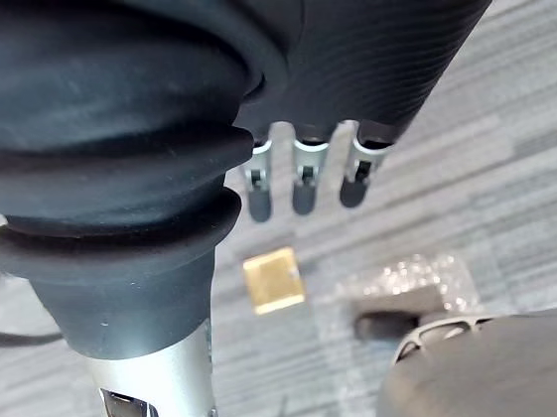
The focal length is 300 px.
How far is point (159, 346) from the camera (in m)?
0.074
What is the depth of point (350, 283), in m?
0.592
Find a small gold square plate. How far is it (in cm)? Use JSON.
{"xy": [273, 281], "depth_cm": 62.2}
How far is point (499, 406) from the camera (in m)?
0.144
